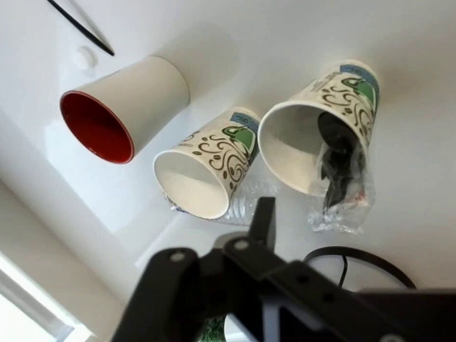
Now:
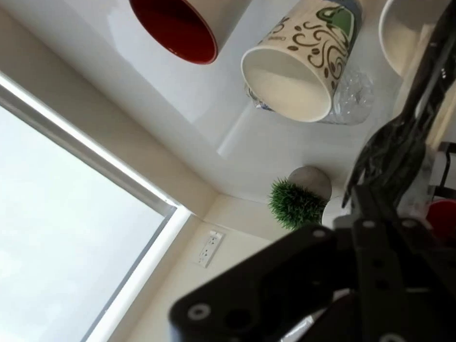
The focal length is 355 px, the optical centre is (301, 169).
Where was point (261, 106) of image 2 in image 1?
[176, 208]
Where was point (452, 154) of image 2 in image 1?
[349, 258]
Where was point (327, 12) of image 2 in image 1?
[232, 129]
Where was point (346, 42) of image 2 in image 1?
[247, 153]
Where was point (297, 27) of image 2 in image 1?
[204, 138]
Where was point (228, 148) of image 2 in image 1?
[145, 257]
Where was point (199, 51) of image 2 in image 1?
[117, 152]
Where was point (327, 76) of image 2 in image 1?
[226, 177]
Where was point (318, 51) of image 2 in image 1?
[219, 157]
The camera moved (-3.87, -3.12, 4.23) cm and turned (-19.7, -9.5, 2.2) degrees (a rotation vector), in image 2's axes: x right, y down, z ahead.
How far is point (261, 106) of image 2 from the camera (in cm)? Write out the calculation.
Same point in image 1: (176, 208)
Lens distortion: small
With the camera's turn undone = (176, 208) rotated by (19.7, 9.5, -2.2) degrees = (237, 89)
Shift in x = 237 - 261 = -24 px
Pixels from centre = 237 - 301 = -64 px
Depth = (focal length · move right - pixels from centre · move ahead) / shift = (355 · (-3.87) - (-64) · 4.23) / (-24) = (-1373.85 - (-270.72)) / (-24) = -1103.13 / (-24) = 46.0 cm
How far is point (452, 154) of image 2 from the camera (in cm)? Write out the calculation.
Same point in image 1: (349, 258)
Lens distortion: small
With the camera's turn undone = (349, 258) rotated by (19.7, 9.5, -2.2) degrees = (411, 132)
Shift in x = 411 - 452 = -41 px
Pixels from centre = 411 - 301 = 110 px
Depth = (focal length · move right - pixels from centre · move ahead) / shift = (355 · (-3.87) - 110 · 4.23) / (-41) = (-1373.85 - 465.3) / (-41) = -1839.15 / (-41) = 44.9 cm
